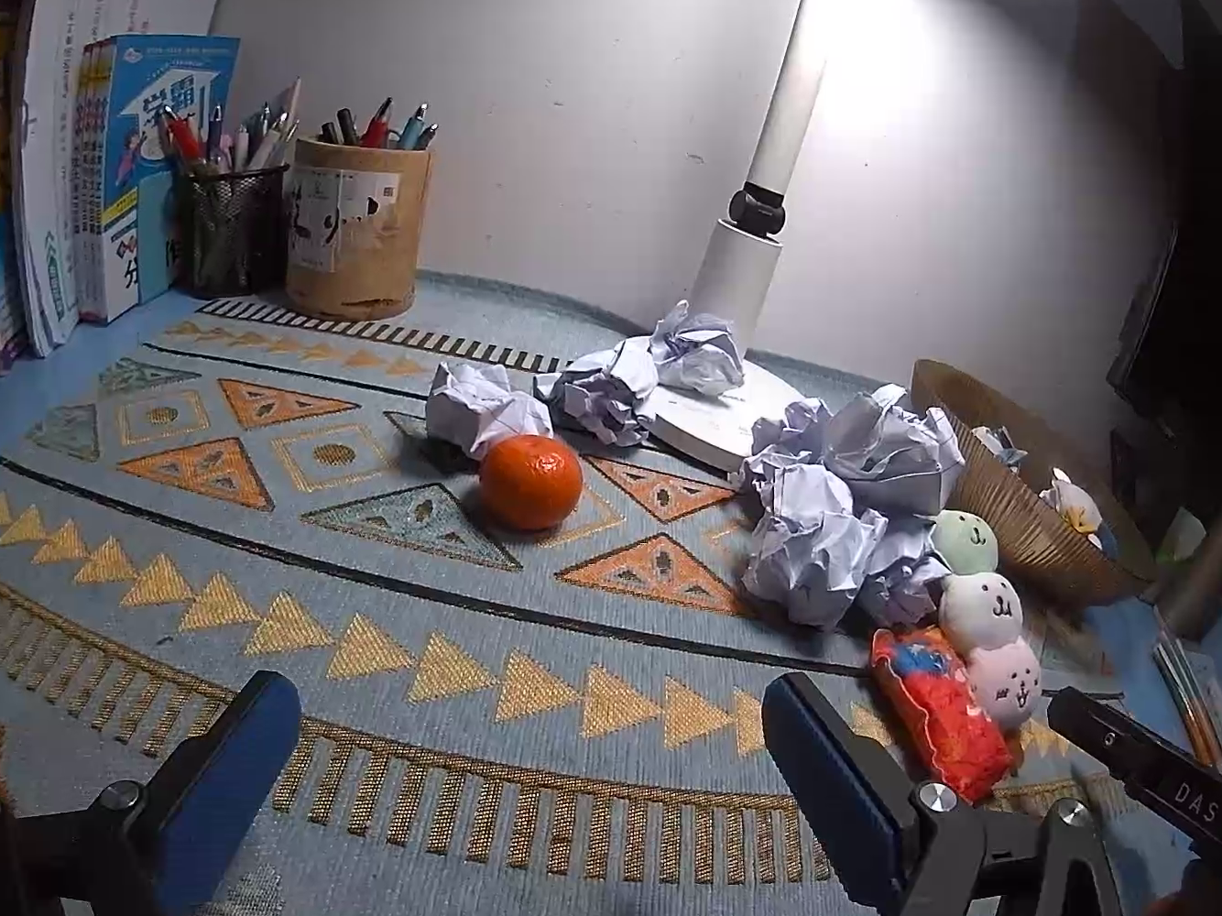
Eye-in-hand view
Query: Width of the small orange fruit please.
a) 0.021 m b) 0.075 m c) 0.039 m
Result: c
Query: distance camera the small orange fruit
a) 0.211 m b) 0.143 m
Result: a
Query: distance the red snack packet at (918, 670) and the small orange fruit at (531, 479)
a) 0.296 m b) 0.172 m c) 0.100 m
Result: b
